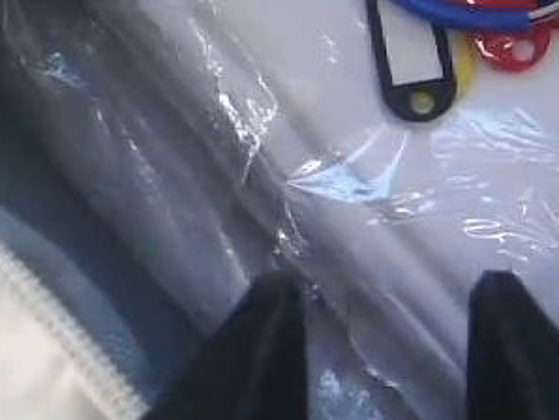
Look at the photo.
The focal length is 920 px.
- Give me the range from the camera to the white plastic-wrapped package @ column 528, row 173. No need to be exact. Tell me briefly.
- 25 cm from the camera.
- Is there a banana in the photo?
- No, there isn't.
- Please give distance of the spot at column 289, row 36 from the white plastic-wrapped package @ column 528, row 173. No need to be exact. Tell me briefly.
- approx 8 cm
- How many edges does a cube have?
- A cube has twelve edges.
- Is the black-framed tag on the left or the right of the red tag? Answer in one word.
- Left
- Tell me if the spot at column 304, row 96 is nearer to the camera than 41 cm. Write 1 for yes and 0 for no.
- 1
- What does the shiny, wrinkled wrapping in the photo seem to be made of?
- Clear plastic film
